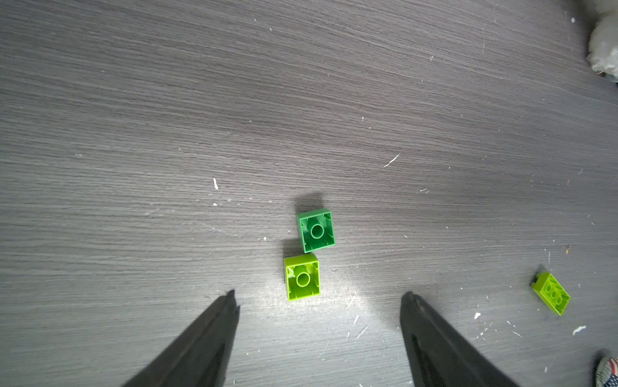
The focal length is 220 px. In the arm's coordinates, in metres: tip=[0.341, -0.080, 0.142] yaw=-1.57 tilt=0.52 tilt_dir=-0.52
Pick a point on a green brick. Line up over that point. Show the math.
Green brick: pixel (316, 230)
Spot straight below the gripper: (279, 237)
Error right in the picture ≈ 0.035 m
Error up in the picture ≈ 0.008 m
Picture right, in the arm's axes = (cos(yaw), sin(yaw)) = (cos(-1.57), sin(-1.57)) = (0.001, -1.000)
Picture up, in the arm's axes = (-sin(yaw), cos(yaw)) = (1.000, 0.001)
Move = error right × picture right + error up × picture up = 0.035 × (0.001, -1.000) + 0.008 × (1.000, 0.001) = (0.008, -0.035) m
New position = tip + move = (0.341, -0.080) + (0.008, -0.035) = (0.349, -0.115) m
Length of the move = √(0.008² + (-0.035)²) = 0.036 m
Lined up already (within 0.02 m)? 0.036 ≥ 0.02, so no
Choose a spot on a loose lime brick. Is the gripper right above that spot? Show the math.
Loose lime brick: pixel (303, 277)
Spot straight below the gripper: (279, 237)
Error right in the picture ≈ 0.021 m
Error up in the picture ≈ -0.034 m
Picture right, in the arm's axes = (cos(yaw), sin(yaw)) = (cos(-1.57), sin(-1.57)) = (0.001, -1.000)
Picture up, in the arm's axes = (-sin(yaw), cos(yaw)) = (1.000, 0.001)
Move = error right × picture right + error up × picture up = 0.021 × (0.001, -1.000) + (-0.034) × (1.000, 0.001) = (-0.034, -0.021) m
New position = tip + move = (0.341, -0.080) + (-0.034, -0.021) = (0.307, -0.101) m
Length of the move = √((-0.034)² + (-0.021)²) = 0.040 m
Lined up (within 0.02 m)? 0.040 ≥ 0.02, so no
